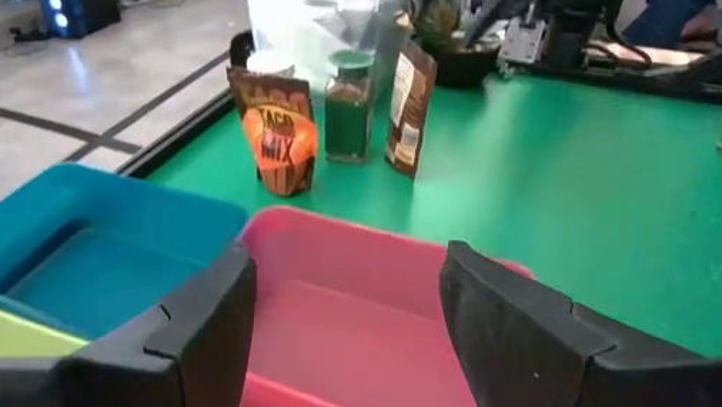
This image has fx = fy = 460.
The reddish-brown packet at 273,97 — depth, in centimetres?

39.7

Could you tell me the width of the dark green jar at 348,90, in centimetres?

4.5

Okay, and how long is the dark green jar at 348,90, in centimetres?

11.1

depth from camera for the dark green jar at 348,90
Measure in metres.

0.436

